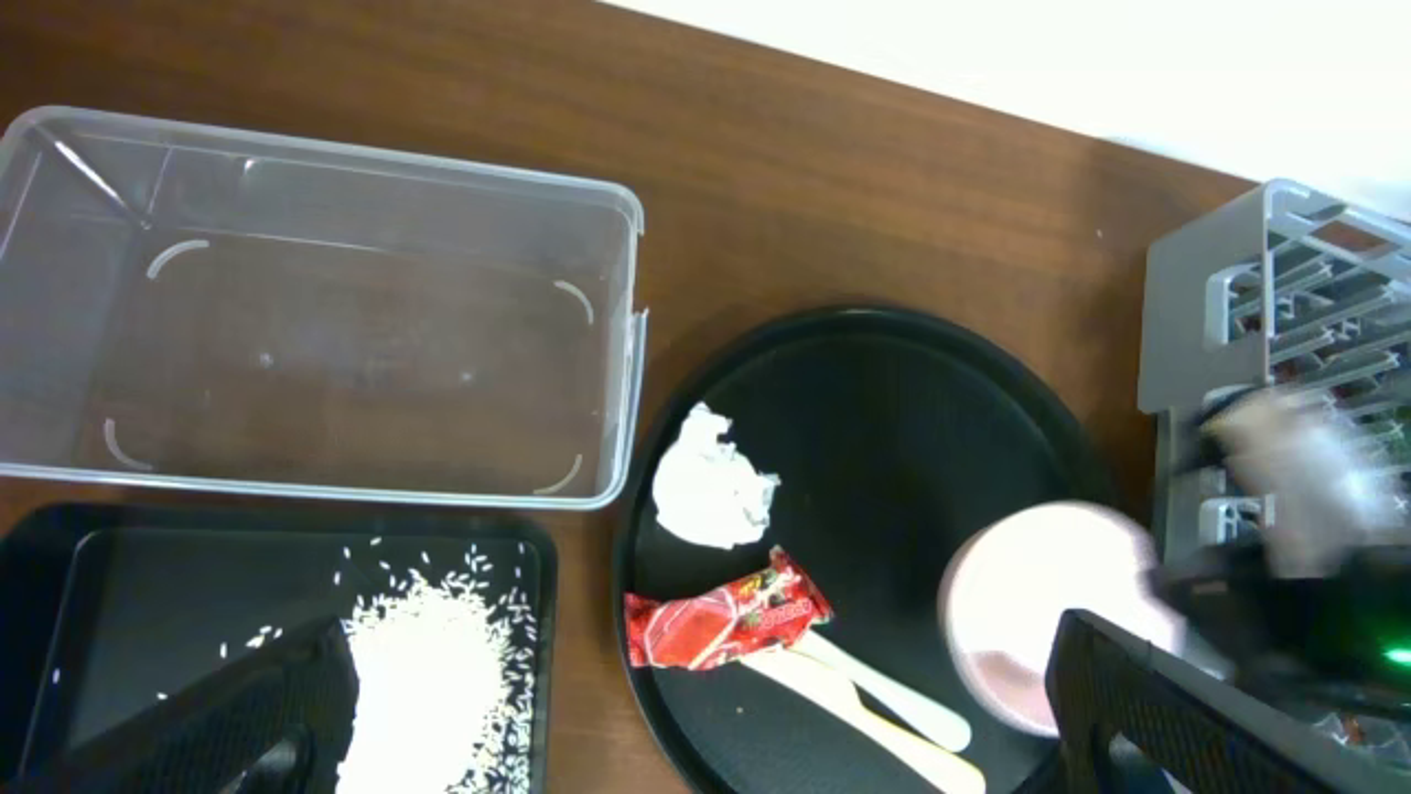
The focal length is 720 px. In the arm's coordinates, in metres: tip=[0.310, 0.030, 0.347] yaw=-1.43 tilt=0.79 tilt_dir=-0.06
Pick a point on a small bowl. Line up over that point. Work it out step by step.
Small bowl: pixel (1054, 561)
Going straight down, the gripper lands at: (592, 632)
Error right in the image ≈ 0.265 m
Error up in the image ≈ 0.042 m
Image right, in the arm's axes = (cos(yaw), sin(yaw)) = (cos(-1.43), sin(-1.43)) = (0.140, -0.990)
Image up, in the arm's axes = (-sin(yaw), cos(yaw)) = (0.990, 0.140)
Move = error right * image right + error up * image up = 0.265 * (0.140, -0.990) + 0.042 * (0.990, 0.140) = (0.079, -0.256) m
New position = tip + move = (0.310, 0.030) + (0.079, -0.256) = (0.389, -0.226) m
Distance to move = sqrt(0.079^2 + (-0.256)^2) = 0.268 m
Lined up to begin with (within 0.02 m)? 0.268 >= 0.02, so no
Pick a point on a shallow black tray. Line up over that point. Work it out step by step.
Shallow black tray: pixel (139, 585)
Going straight down, the gripper lands at: (592, 632)
Error right in the image ≈ -0.247 m
Error up in the image ≈ 0.022 m
Image right, in the arm's axes = (cos(yaw), sin(yaw)) = (cos(-1.43), sin(-1.43)) = (0.140, -0.990)
Image up, in the arm's axes = (-sin(yaw), cos(yaw)) = (0.990, 0.140)
Move = error right * image right + error up * image up = -0.247 * (0.140, -0.990) + 0.022 * (0.990, 0.140) = (-0.013, 0.248) m
New position = tip + move = (0.310, 0.030) + (-0.013, 0.248) = (0.297, 0.278) m
Distance to move = sqrt((-0.013)^2 + 0.248^2) = 0.248 m
Lined up to begin with (within 0.02 m)? 0.248 >= 0.02, so no
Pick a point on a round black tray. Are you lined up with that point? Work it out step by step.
Round black tray: pixel (918, 440)
Going straight down, the gripper lands at: (592, 632)
Error right in the image ≈ 0.223 m
Error up in the image ≈ 0.133 m
Image right, in the arm's axes = (cos(yaw), sin(yaw)) = (cos(-1.43), sin(-1.43)) = (0.140, -0.990)
Image up, in the arm's axes = (-sin(yaw), cos(yaw)) = (0.990, 0.140)
Move = error right * image right + error up * image up = 0.223 * (0.140, -0.990) + 0.133 * (0.990, 0.140) = (0.163, -0.202) m
New position = tip + move = (0.310, 0.030) + (0.163, -0.202) = (0.473, -0.172) m
Distance to move = sqrt(0.163^2 + (-0.202)^2) = 0.260 m
Lined up (within 0.02 m)? 0.260 >= 0.02, so no
